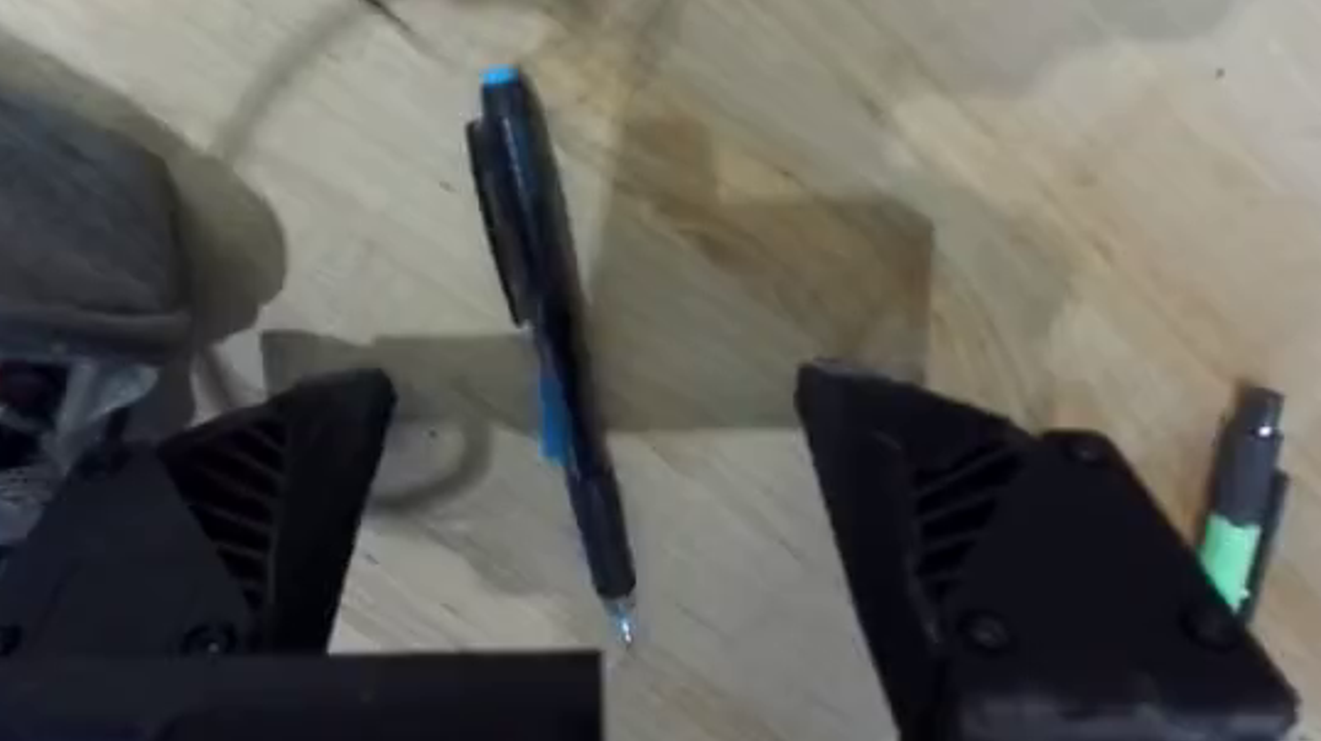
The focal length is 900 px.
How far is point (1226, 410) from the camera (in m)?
0.215
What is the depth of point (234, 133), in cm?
19.8
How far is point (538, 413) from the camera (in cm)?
21.8
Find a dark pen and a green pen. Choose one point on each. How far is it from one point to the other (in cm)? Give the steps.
Dark pen: pixel (519, 195), depth ≈ 19.2 cm
Green pen: pixel (1251, 482), depth ≈ 21.1 cm
Difference across the image ≈ 18.3 cm
Depth difference = 21.1 - 19.2 = 1.9 cm
Total distance = √(difference across the image² + depth difference²) = √(18.3² + 1.9²) = 18.4 cm
